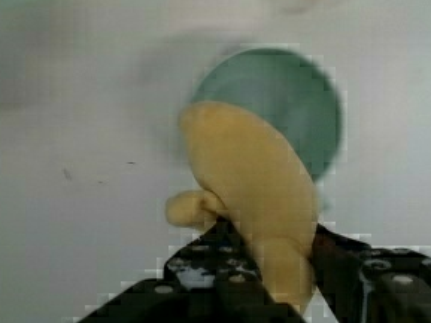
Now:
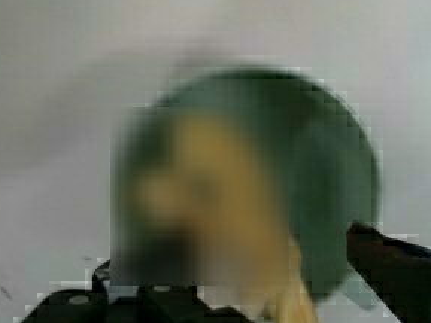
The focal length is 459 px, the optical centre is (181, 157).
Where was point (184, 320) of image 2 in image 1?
on the gripper
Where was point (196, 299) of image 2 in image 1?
on the gripper
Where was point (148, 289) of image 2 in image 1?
on the gripper
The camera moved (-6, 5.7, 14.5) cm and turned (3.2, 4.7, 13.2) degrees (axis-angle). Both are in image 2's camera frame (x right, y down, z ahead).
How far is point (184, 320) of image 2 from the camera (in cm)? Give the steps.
Same point in image 1: it moves with the camera, so can't triangulate
Depth by eye: about 9.0 cm
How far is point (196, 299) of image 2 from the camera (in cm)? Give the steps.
Same point in image 1: it moves with the camera, so can't triangulate
Depth by eye: about 10.4 cm
